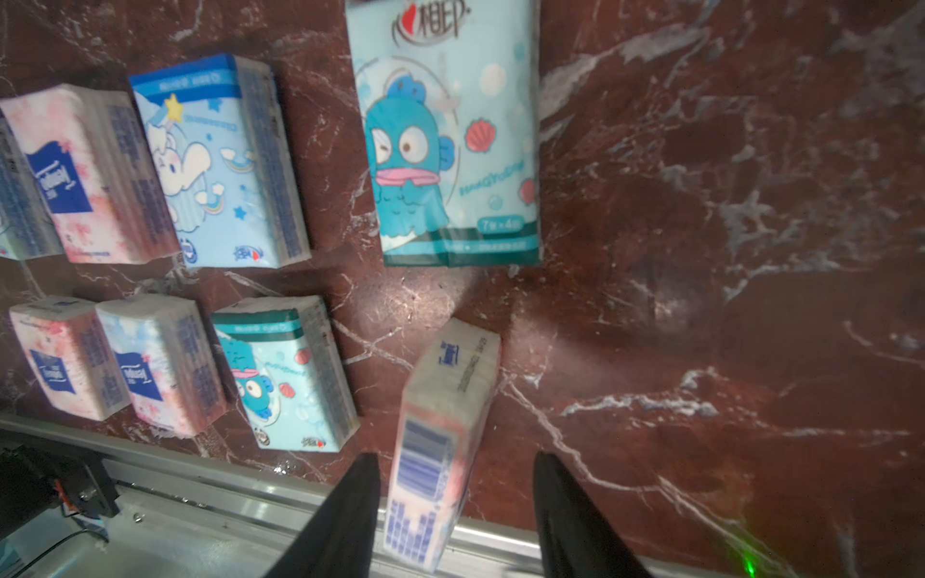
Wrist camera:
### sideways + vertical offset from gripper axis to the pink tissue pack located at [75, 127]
Left: 16.8 cm / up: 8.2 cm.

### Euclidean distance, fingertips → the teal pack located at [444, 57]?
10.8 cm.

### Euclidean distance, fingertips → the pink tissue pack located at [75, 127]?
20.9 cm.

